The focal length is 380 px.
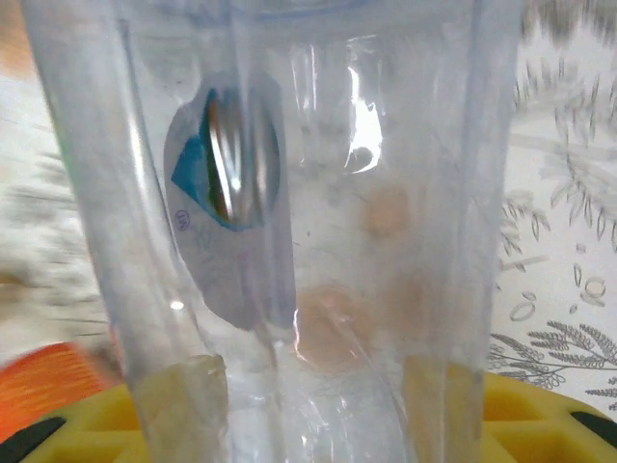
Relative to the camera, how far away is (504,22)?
123 mm

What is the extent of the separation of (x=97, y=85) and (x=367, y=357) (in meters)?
0.18

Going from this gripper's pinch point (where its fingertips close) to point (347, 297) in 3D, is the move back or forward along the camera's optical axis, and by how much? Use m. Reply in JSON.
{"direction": "forward", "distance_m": 0.060}

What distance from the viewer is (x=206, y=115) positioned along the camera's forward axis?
16.5cm

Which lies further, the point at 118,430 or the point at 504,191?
the point at 504,191

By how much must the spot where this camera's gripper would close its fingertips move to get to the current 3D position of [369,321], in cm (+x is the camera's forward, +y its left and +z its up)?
(5.9, -2.2, -0.1)

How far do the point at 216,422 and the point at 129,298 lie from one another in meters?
0.13

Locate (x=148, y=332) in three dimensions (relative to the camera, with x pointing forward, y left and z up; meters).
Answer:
(0.190, 0.083, -0.051)

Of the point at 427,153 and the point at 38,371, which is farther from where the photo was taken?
the point at 38,371

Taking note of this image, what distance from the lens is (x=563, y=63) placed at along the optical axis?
0.392ft

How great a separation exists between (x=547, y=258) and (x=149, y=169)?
0.17m

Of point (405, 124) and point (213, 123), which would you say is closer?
point (405, 124)

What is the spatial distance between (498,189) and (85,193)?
192 mm

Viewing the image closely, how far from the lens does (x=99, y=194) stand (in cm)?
19.0

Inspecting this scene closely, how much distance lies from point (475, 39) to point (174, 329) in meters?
0.18

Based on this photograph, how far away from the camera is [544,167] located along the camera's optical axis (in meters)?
0.12

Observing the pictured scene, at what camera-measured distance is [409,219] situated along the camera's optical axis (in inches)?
5.57

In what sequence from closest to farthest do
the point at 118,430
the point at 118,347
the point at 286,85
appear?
the point at 118,430 < the point at 286,85 < the point at 118,347

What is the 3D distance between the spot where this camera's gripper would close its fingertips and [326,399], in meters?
0.08

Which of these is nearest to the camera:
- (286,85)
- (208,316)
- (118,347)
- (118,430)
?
(118,430)

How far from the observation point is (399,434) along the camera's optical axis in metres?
0.15

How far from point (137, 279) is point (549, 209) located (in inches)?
7.18

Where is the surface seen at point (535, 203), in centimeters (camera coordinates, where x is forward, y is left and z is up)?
(12.7, -7.6, 1.0)

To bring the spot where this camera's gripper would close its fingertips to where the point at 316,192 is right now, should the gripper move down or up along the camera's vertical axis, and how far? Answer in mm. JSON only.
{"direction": "up", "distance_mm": 51}

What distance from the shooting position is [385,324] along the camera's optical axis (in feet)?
0.49

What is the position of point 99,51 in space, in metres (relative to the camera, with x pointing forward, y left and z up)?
(0.179, 0.102, 0.086)

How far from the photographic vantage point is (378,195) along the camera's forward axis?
0.14 meters
